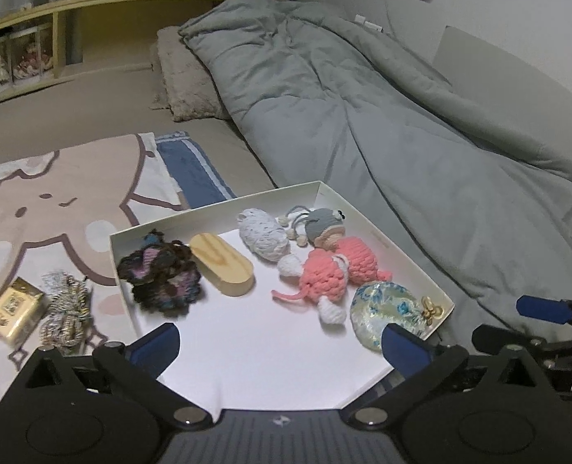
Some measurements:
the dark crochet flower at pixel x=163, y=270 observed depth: 0.274 m
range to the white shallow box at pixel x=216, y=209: 0.380 m
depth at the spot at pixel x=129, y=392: 0.064 m
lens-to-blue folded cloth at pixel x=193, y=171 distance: 0.494 m
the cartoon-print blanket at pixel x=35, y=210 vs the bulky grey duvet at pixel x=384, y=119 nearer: the cartoon-print blanket
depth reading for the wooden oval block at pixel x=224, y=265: 0.335 m
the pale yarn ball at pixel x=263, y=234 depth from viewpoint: 0.367 m
